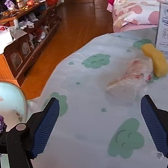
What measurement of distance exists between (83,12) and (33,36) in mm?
1727

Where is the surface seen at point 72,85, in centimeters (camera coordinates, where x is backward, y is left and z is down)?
(-26.6, 2.2, 0.4)

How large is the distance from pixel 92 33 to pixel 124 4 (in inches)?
36.11

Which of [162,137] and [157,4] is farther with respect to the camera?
[157,4]

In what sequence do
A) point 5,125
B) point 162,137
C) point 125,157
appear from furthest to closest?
point 5,125 > point 125,157 > point 162,137

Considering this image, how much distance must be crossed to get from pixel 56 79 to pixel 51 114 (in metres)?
0.19

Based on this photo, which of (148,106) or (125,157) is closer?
(148,106)

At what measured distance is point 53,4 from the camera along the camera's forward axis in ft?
5.95

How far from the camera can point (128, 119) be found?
205mm

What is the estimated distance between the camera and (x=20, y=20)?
4.122ft

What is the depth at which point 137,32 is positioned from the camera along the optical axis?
1.311 feet

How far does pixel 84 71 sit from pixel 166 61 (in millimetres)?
169

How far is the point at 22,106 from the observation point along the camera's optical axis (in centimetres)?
35.1

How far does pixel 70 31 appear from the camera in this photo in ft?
6.47

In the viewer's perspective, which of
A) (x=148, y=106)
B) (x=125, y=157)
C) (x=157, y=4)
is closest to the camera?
(x=148, y=106)

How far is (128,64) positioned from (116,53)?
79 millimetres

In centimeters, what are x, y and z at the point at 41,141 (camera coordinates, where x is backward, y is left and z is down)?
(-8.3, 2.7, 3.7)

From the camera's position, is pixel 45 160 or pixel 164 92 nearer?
pixel 45 160

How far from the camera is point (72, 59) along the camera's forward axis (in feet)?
1.08

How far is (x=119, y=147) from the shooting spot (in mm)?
174

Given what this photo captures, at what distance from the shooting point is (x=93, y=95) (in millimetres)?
245

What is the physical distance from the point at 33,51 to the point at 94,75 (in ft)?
4.25

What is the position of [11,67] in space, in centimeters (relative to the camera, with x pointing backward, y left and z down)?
(-106.5, 60.4, -11.2)
